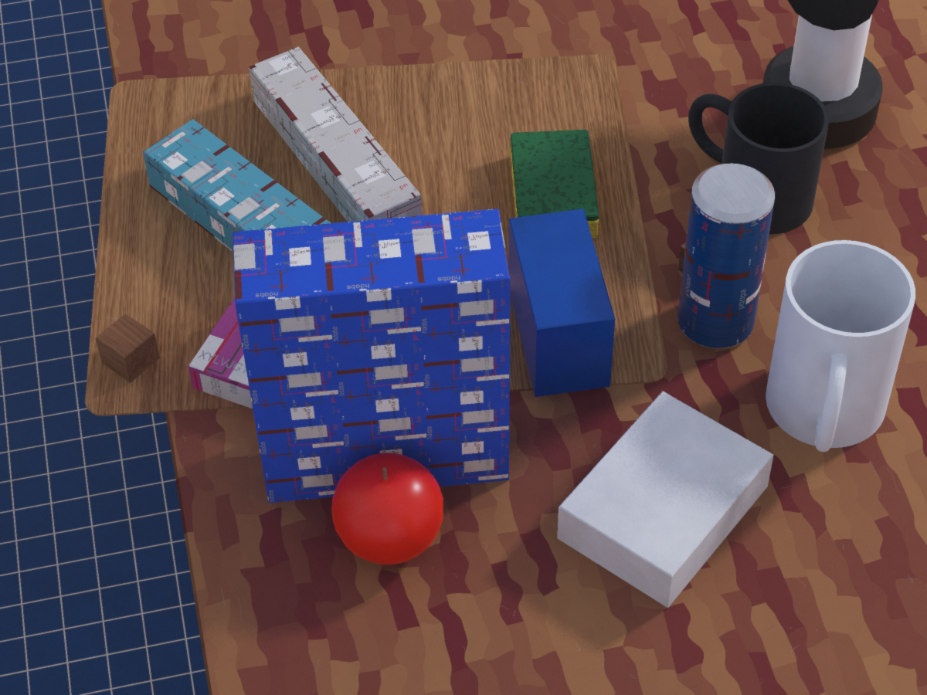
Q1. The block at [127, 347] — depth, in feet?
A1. 4.1 ft

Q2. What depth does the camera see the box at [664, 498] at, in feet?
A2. 3.8 ft

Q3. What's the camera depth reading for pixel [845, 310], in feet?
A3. 4.1 ft

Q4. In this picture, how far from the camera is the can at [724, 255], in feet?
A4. 4.0 ft

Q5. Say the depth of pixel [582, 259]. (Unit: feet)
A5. 4.1 ft

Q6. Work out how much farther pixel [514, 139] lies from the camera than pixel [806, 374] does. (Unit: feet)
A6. 0.6 ft

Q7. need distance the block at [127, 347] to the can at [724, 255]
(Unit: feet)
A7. 1.3 ft

